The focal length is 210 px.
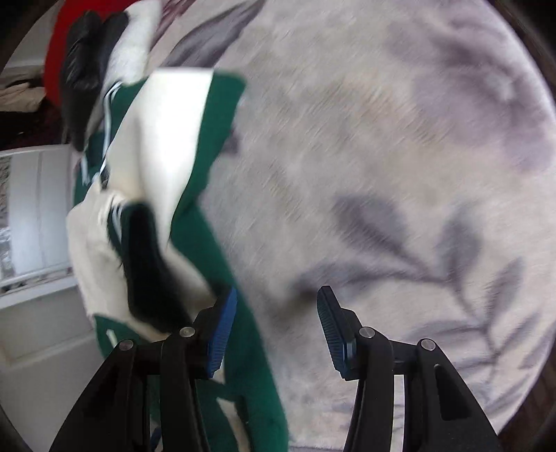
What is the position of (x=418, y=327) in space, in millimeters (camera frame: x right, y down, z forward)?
(83, 55, 97)

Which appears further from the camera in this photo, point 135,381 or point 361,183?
point 361,183

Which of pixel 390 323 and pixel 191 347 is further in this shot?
pixel 390 323

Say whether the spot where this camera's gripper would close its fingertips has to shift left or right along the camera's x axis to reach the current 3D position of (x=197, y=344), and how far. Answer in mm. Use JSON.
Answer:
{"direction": "left", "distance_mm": 32}

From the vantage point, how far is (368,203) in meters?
0.106

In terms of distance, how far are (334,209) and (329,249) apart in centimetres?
2.2

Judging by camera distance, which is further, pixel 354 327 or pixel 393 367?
pixel 354 327

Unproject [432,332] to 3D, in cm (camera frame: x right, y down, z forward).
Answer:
(9.4, 5.9, 9.4)

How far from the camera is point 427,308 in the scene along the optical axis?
0.095 meters

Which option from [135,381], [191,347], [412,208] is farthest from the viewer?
[412,208]

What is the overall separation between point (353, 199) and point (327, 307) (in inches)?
2.29

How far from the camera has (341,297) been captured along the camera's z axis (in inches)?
4.51

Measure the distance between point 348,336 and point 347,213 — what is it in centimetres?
6.5

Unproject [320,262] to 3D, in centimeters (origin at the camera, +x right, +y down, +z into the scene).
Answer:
(2.4, 1.6, 11.8)

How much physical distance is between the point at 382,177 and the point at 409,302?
72 millimetres

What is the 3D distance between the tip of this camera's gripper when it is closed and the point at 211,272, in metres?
0.045

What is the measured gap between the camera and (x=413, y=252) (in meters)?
0.099

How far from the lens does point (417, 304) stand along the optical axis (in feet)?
0.321

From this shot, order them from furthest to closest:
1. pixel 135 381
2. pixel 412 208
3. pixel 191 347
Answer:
1. pixel 412 208
2. pixel 191 347
3. pixel 135 381

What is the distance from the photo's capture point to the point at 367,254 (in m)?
0.109

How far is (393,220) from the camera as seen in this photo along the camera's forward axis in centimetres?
10.2

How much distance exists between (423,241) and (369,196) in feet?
0.129

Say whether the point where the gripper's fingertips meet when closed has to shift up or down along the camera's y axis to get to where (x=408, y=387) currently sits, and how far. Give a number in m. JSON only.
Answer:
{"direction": "down", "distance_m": 0.021}

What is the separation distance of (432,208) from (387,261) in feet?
0.129

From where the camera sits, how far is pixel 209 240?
0.447ft

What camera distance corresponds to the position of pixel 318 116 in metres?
0.112

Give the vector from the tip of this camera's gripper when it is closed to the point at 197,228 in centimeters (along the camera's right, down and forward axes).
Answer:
(-5.5, -4.1, 0.8)
